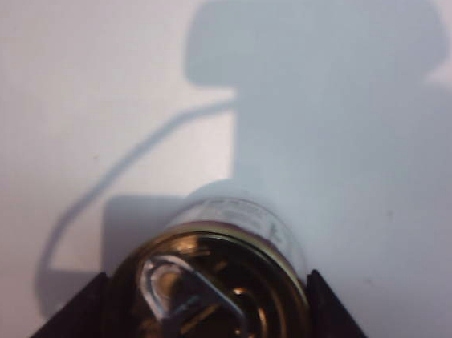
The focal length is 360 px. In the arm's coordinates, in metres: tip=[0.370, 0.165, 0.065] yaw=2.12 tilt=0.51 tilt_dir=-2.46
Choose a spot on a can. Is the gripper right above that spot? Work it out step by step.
Can: pixel (218, 277)
Going straight down, the gripper lands at: (211, 286)
Gap right in the picture ≈ 0.003 m
Gap up in the picture ≈ 0.004 m
Picture right, in the arm's axes = (cos(yaw), sin(yaw)) = (cos(2.12), sin(2.12)) = (-0.522, 0.853)
Picture up, in the arm's axes = (-sin(yaw), cos(yaw)) = (-0.853, -0.522)
Move = gap right × picture right + gap up × picture up = 0.003 × (-0.522, 0.853) + 0.004 × (-0.853, -0.522) = (-0.005, 0.000) m
Target = tip + move = (0.370, 0.165) + (-0.005, 0.000) = (0.365, 0.165) m
Length of the move = √((-0.005)² + 0.000²) = 0.005 m
Lined up (within 0.02 m)? 0.005 < 0.02, so yes
